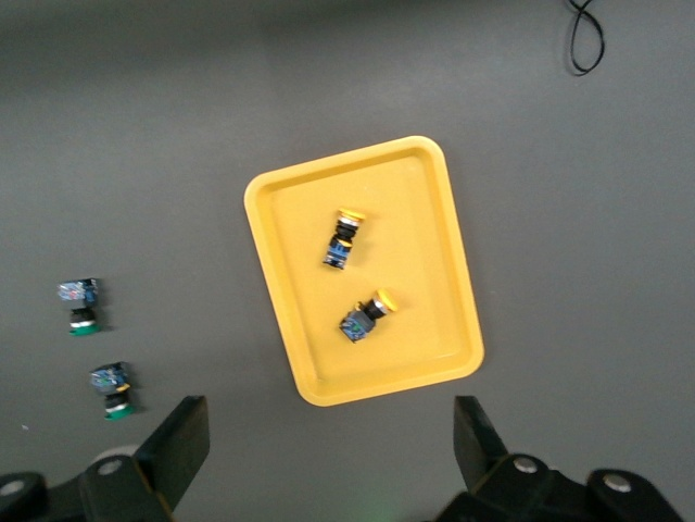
1. checking depth order, the spot at (637,52) or the spot at (340,479) nearer the camera?
spot at (637,52)
2. Need depth of the spot at (571,321) from the camera. In cm, please. Round it. Digits only.
59
3. Distance of the spot at (14,255) from the lens? In cm, please. Round it. Digits only.
61
